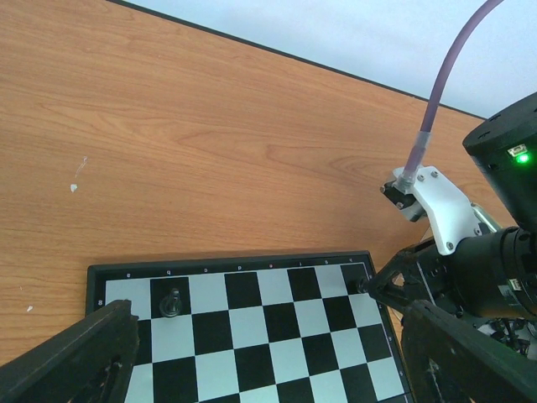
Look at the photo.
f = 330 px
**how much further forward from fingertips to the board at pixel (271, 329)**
14.2 cm.

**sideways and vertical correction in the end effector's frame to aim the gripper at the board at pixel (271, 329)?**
Right 0.2 cm, down 14.9 cm.

